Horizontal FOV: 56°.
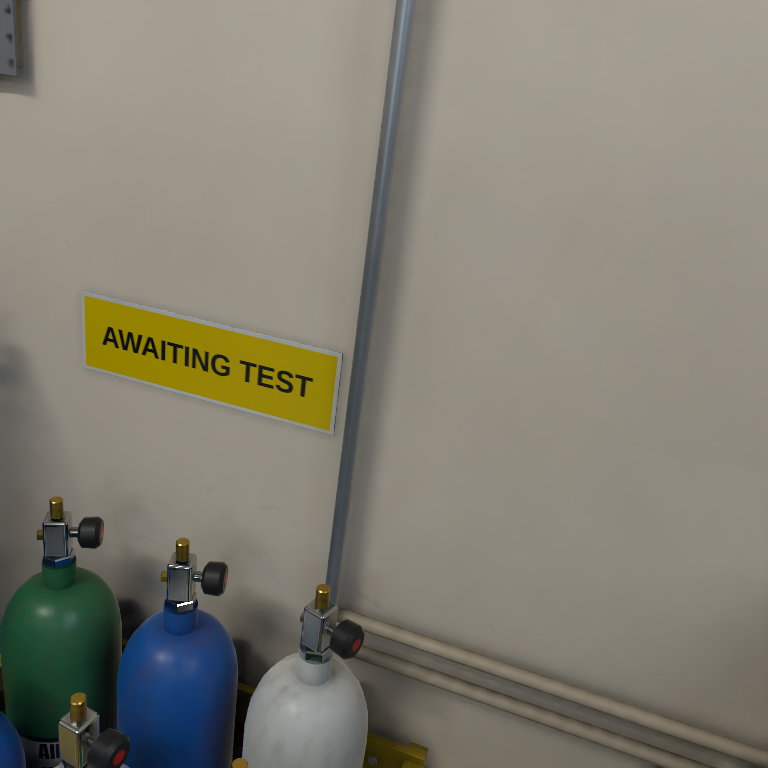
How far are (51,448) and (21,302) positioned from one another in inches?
7.87

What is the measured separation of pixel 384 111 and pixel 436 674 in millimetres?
634

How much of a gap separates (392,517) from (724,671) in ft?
1.268

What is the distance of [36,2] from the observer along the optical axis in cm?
76.4

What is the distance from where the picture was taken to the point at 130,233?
819 mm

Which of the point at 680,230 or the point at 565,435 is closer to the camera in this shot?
the point at 680,230

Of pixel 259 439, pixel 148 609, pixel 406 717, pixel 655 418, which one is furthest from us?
pixel 148 609

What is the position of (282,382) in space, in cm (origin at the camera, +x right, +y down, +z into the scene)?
(-11.5, -0.2, 81.4)

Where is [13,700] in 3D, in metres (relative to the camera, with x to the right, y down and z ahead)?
(-0.446, 0.381, 0.867)

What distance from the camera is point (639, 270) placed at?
65.8 cm

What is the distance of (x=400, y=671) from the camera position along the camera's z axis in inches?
34.21

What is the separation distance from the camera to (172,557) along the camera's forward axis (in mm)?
797

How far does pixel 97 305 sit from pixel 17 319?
13.3 centimetres

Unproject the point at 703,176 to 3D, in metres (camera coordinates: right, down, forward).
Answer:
(0.274, -0.178, 0.618)

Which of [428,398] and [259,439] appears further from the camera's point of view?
[259,439]

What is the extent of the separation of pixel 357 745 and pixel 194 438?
1.306 feet

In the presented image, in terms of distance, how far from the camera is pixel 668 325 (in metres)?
0.666

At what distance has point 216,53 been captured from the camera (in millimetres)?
720

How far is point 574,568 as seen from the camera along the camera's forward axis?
0.776 metres

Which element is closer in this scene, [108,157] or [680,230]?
[680,230]

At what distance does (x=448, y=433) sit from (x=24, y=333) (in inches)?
22.04

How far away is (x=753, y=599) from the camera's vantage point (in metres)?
0.724

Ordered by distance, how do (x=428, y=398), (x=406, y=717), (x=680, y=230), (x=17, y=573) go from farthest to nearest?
(x=17, y=573) → (x=406, y=717) → (x=428, y=398) → (x=680, y=230)
